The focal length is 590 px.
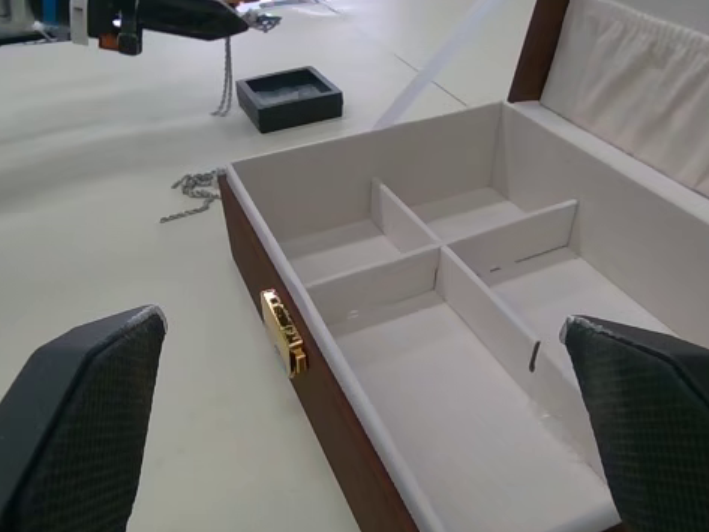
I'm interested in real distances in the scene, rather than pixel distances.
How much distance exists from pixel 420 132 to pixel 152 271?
6.42 inches

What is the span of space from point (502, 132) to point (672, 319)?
5.33 inches

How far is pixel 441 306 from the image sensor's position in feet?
0.913

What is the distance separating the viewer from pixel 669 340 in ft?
0.280

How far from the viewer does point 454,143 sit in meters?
0.333

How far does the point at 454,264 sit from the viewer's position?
0.872 ft

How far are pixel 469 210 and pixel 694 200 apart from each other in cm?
11.7

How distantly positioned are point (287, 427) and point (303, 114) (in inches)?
11.24

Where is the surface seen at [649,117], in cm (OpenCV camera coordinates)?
(13.6, -6.8, 27.9)

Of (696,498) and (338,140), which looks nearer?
(696,498)

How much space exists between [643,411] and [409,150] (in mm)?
256

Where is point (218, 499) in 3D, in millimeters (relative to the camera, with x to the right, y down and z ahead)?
(-49, 84, 206)

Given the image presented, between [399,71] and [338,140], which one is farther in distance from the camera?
[399,71]

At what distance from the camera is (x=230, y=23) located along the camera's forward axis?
1.341 feet

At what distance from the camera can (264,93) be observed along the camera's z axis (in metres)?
0.482

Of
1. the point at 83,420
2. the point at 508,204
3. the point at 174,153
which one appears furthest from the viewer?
the point at 174,153

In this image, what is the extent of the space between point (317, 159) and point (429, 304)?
9.4 cm

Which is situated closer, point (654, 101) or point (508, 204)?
point (654, 101)

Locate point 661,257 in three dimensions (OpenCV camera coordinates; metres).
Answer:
(0.133, -0.004, 0.261)

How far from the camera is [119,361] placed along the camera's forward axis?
0.255 feet

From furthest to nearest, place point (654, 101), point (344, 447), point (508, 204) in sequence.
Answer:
point (508, 204) > point (654, 101) > point (344, 447)

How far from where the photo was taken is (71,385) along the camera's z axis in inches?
2.58

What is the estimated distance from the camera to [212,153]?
0.421m
